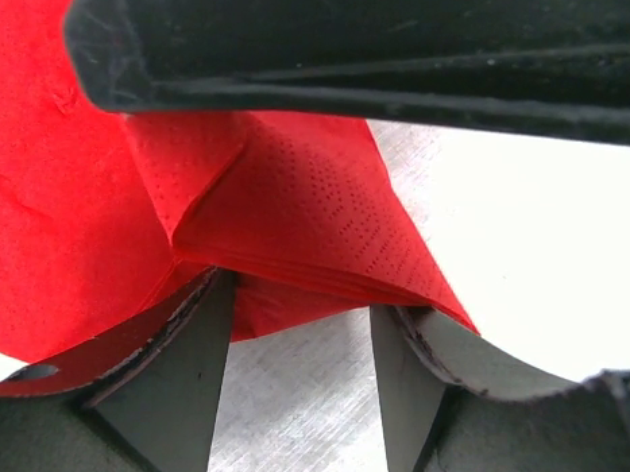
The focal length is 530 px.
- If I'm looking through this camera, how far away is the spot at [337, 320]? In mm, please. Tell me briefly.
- The distance between the lens and the spot at [337, 320] is 164 mm.
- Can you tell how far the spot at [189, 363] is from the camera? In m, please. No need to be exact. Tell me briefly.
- The distance from the camera to the spot at [189, 363] is 0.10 m.
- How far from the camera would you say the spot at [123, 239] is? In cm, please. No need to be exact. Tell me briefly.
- The spot at [123, 239] sits 14 cm from the camera.
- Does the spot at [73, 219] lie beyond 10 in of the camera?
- No
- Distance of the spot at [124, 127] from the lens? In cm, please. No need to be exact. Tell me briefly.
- The depth of the spot at [124, 127] is 8 cm.
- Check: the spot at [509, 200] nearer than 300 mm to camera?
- Yes
